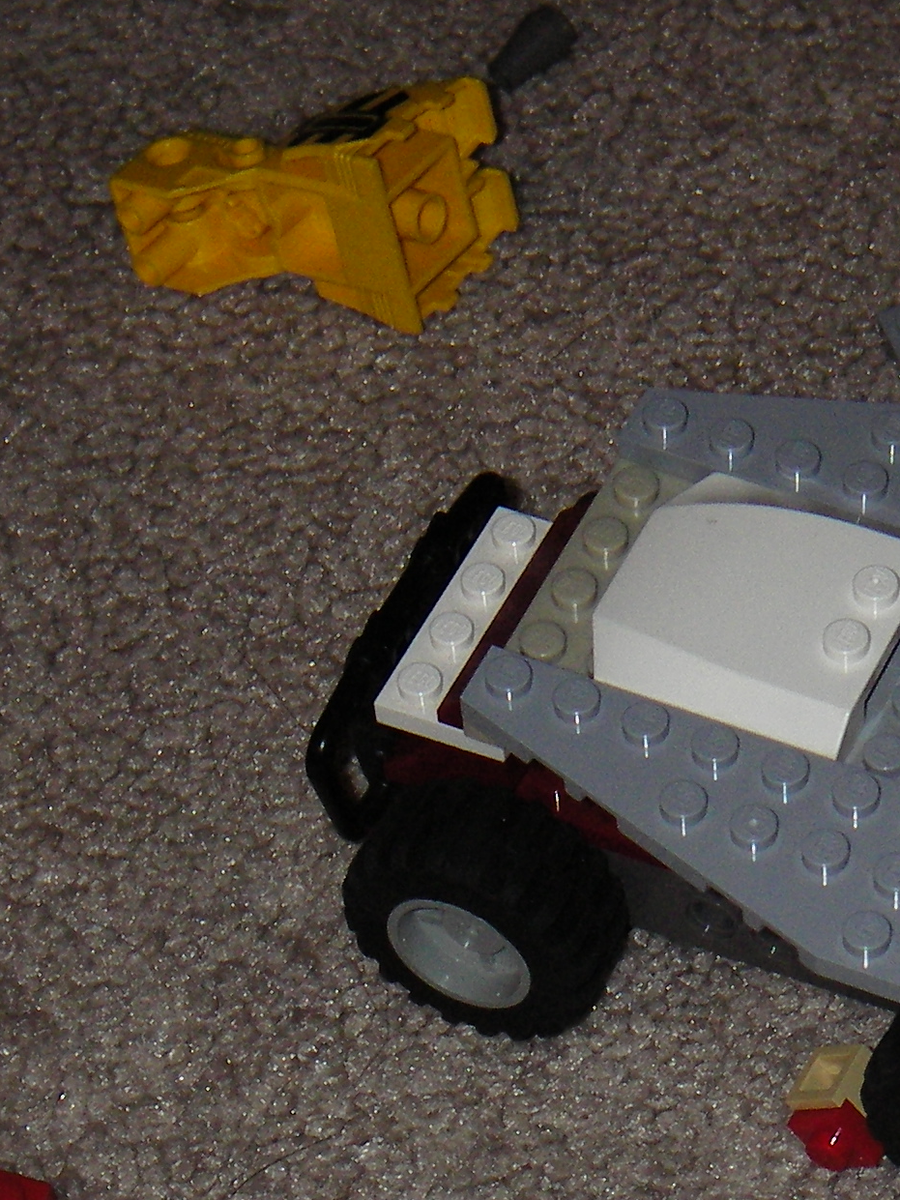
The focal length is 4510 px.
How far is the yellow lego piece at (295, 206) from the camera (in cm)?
57.4
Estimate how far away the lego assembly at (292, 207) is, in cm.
57.4
